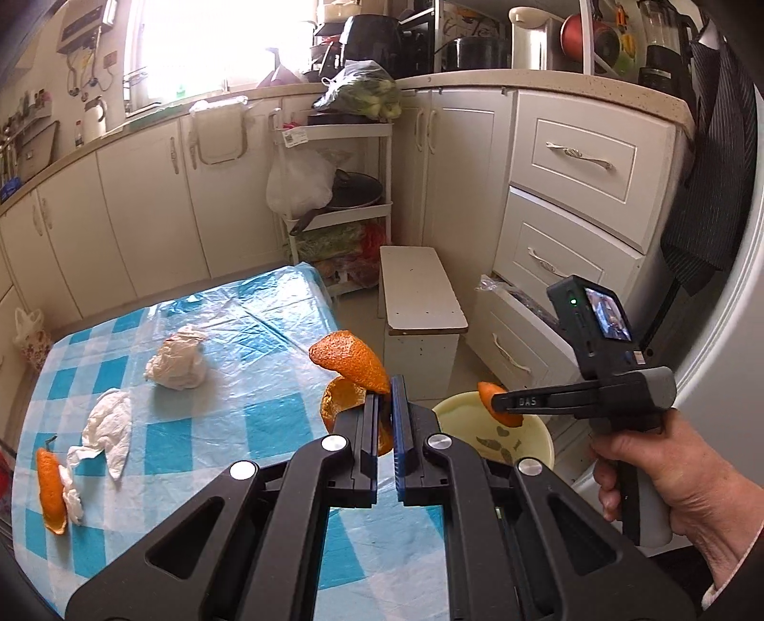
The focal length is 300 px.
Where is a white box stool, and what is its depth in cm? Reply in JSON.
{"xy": [420, 307], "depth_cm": 63.9}
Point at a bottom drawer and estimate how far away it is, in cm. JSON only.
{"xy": [526, 354], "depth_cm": 58.3}
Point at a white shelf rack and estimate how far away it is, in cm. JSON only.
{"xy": [285, 139], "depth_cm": 64.4}
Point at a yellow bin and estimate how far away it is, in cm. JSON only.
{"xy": [462, 417], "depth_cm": 48.1}
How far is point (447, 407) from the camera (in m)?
0.452
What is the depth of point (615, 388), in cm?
12.5
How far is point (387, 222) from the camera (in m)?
1.000
